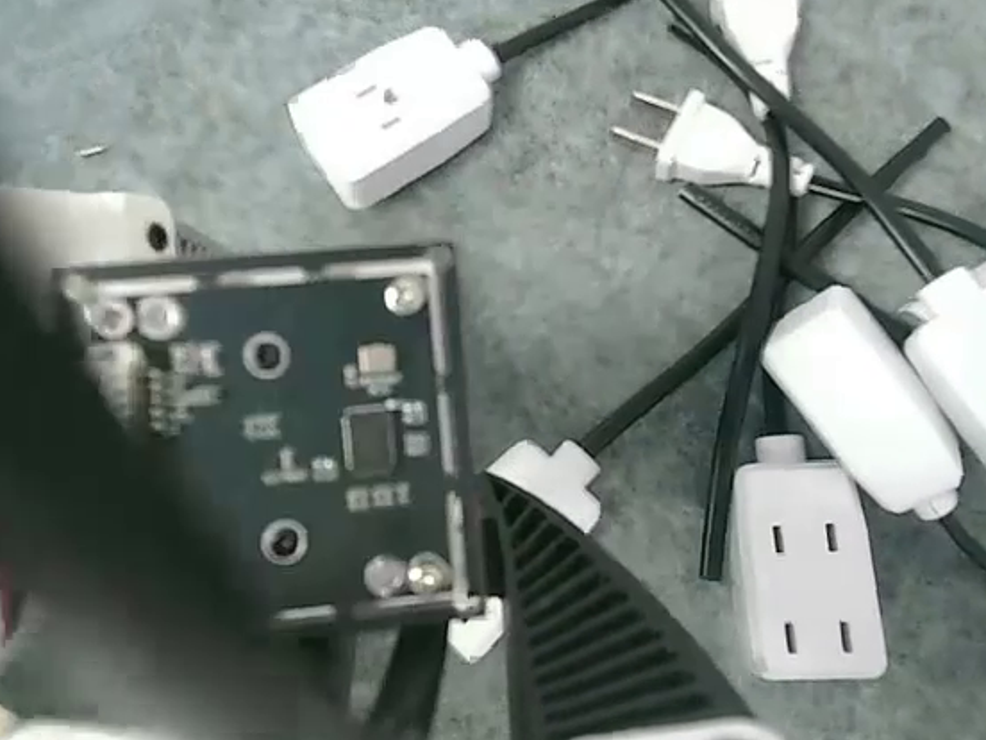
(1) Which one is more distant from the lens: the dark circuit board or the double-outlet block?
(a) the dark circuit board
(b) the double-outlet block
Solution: b
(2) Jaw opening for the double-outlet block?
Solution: 0.031 m
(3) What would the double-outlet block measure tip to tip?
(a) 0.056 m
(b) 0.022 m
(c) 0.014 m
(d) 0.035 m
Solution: a
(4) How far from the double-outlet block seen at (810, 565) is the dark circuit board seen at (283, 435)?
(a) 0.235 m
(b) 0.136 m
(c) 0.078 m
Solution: b
